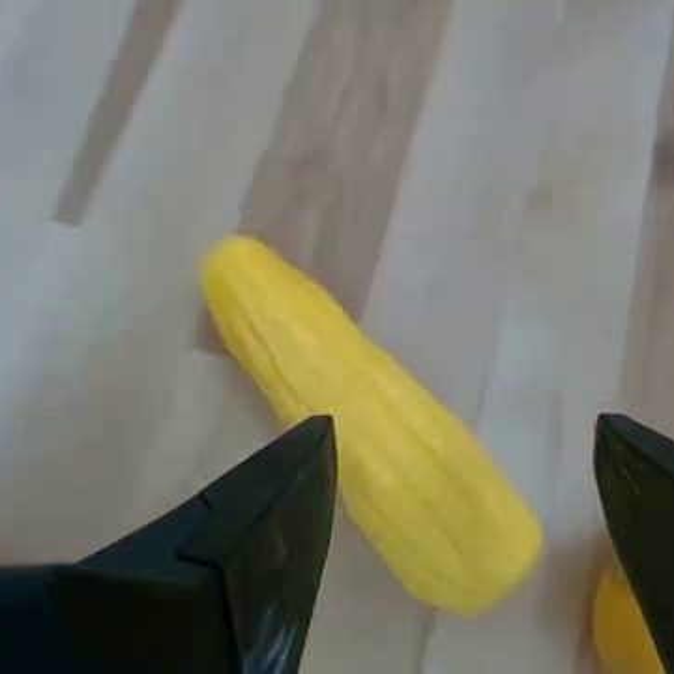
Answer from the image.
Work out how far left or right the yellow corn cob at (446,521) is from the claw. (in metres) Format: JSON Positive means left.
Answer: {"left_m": 0.002}
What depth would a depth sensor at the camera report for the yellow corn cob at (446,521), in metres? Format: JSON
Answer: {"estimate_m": 0.145}
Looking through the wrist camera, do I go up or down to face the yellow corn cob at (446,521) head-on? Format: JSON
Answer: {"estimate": "down"}
